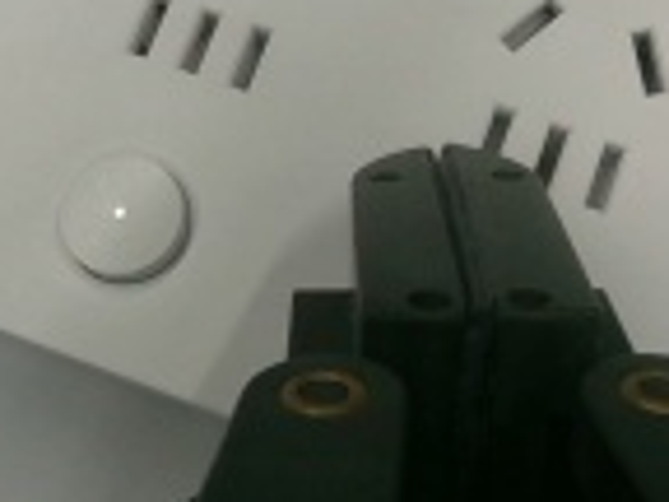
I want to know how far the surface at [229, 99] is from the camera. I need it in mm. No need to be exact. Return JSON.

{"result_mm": 117}

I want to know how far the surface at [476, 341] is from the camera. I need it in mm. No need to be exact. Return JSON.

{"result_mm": 80}

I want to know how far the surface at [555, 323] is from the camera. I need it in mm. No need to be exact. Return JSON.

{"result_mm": 79}

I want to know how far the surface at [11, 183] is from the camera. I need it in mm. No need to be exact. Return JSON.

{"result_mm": 118}

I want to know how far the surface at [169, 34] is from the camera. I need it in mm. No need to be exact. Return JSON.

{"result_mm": 119}

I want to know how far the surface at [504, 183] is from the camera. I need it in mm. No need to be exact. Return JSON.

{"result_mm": 98}

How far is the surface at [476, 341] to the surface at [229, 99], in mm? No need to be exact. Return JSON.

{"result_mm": 50}

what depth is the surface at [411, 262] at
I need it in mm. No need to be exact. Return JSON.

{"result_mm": 86}

